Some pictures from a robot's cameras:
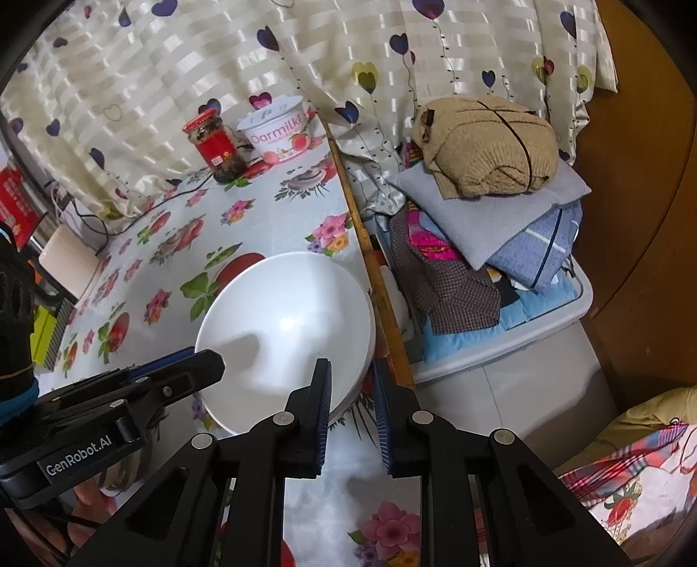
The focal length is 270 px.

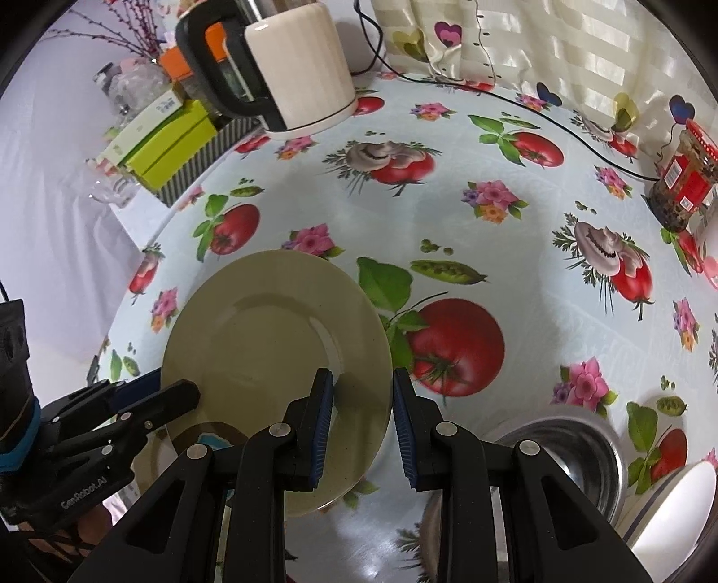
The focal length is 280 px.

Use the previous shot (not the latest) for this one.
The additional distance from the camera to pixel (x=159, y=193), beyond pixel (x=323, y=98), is 14 cm.
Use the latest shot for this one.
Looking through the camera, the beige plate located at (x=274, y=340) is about 14 cm away.
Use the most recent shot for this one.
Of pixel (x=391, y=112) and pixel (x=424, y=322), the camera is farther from pixel (x=391, y=112).
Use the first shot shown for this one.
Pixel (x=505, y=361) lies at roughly 76 cm from the camera.
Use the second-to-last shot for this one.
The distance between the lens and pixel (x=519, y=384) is 70 cm.
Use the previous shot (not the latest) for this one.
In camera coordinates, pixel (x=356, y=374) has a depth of 12 cm.
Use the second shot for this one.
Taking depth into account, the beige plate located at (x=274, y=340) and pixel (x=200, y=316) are 6 cm apart.
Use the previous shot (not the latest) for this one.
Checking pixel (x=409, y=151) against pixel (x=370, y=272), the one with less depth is pixel (x=370, y=272).
